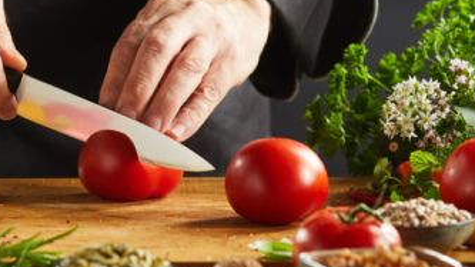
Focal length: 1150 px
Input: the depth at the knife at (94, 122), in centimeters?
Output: 100.6
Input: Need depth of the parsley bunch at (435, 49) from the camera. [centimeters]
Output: 107.4
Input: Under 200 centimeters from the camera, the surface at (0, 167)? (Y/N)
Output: Y
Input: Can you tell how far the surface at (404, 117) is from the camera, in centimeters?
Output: 99.5
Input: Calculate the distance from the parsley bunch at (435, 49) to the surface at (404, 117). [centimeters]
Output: 10.9
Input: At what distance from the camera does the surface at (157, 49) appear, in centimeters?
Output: 98.6
